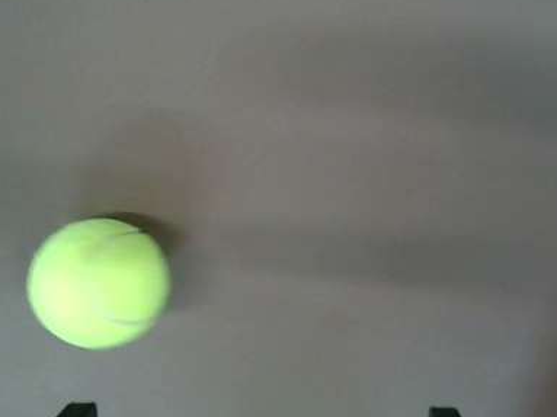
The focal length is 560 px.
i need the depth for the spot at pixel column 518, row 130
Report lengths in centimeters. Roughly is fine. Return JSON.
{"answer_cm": 28}
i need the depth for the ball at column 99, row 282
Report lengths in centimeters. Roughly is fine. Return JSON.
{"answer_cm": 27}
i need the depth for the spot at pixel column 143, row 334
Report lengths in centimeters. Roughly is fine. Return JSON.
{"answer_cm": 36}
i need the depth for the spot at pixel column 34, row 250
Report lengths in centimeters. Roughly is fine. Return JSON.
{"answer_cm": 33}
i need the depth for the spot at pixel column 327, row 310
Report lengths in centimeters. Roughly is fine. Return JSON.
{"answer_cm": 35}
